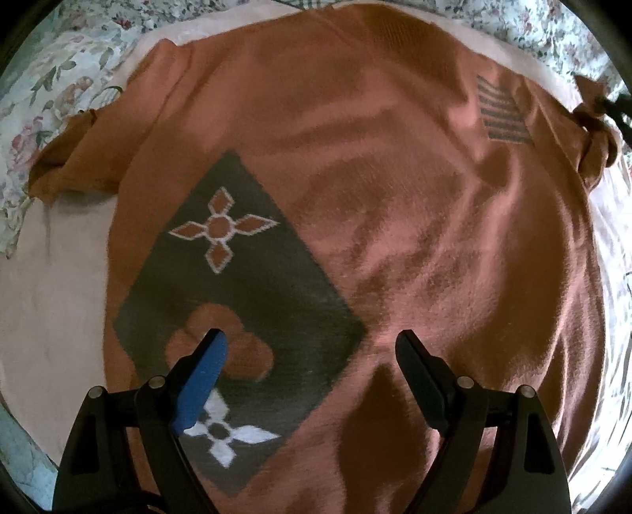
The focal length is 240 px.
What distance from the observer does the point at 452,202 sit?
0.455 ft

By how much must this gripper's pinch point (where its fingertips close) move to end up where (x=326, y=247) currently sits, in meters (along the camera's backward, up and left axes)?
(-0.006, 0.046, -0.008)

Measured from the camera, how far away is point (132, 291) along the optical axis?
0.139 metres

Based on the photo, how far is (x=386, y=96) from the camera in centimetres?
15.7

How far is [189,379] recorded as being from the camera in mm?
71

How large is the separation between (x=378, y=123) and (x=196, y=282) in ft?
0.547

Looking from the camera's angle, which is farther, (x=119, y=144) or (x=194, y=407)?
(x=119, y=144)

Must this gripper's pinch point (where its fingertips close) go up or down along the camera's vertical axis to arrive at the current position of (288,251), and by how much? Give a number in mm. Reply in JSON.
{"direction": "up", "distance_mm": 44}

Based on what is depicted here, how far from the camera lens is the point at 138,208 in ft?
0.496

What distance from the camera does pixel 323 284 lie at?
0.439 feet

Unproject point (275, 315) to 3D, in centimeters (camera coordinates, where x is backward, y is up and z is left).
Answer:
(-13.2, -2.7, 2.0)

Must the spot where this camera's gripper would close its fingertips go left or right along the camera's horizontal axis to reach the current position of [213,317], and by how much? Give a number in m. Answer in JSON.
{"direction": "left", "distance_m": 0.058}

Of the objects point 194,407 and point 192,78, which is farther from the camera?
point 192,78

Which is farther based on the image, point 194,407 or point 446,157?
point 446,157

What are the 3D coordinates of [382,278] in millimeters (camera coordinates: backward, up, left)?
(-131, -6, -39)

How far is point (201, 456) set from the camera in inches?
4.38

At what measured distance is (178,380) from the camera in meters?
0.069

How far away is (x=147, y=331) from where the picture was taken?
0.435 feet

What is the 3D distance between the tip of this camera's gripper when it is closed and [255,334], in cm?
3.2

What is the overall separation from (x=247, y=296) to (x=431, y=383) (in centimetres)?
10.5

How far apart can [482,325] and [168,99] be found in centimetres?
32.4

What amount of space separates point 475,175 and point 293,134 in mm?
137

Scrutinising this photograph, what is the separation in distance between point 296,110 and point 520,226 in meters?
0.191

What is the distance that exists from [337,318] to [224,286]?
0.068m

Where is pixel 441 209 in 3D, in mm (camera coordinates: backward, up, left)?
(-139, 37, -84)
